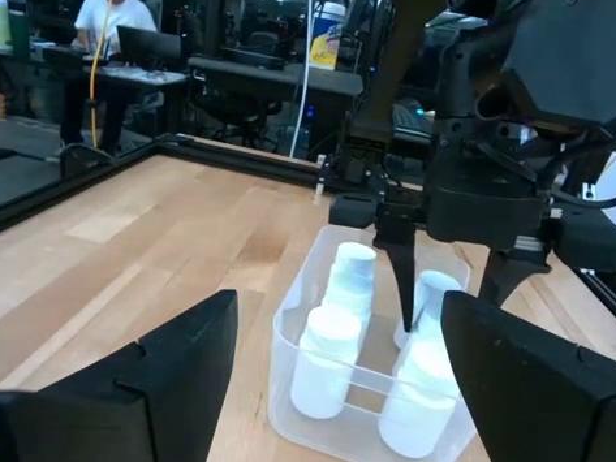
**Question:** How much distance separates the camera from the surface at (404,411)? Tell me briefly.
**Answer:** It's about 25 centimetres away.

**Question:** does the surface at (188,225) sit further than 30 centimetres away from the lens
True or false?
**Answer:** True.

**Question:** Looking at this photo, is the surface at (289,203) or the surface at (35,246) farther from where the picture was taken? Tell me briefly.
**Answer:** The surface at (289,203) is farther.

**Question:** Please compute the straight-line distance between the surface at (289,203) and the surface at (477,402). Tell me briefly.
**Answer:** My estimate is 59 centimetres.

**Question:** I'd like the distance from the camera to the surface at (205,40). Tell me briefly.
**Answer:** The camera is 115 centimetres from the surface at (205,40).

**Question:** Quick one: the surface at (498,54) nearer the lens than the surface at (477,402)? True or false?
**Answer:** False.

**Question:** How far is it from the surface at (188,225) over to the surface at (498,54)? Tell me briefly.
**Answer:** Looks like 41 centimetres.

